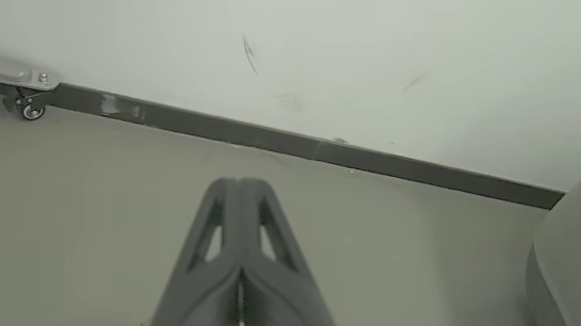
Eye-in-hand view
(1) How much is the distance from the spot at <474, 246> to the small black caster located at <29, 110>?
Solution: Approximately 79.4 centimetres.
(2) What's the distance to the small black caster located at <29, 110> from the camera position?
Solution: Approximately 82.1 centimetres.
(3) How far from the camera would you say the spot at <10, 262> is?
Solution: Approximately 63.8 centimetres.
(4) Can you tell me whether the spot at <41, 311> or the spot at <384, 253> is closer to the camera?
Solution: The spot at <41, 311>.
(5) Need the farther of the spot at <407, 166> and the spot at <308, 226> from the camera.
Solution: The spot at <407, 166>.
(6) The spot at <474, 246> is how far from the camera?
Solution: Approximately 93.0 centimetres.
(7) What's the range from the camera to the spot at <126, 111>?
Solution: Approximately 89.6 centimetres.
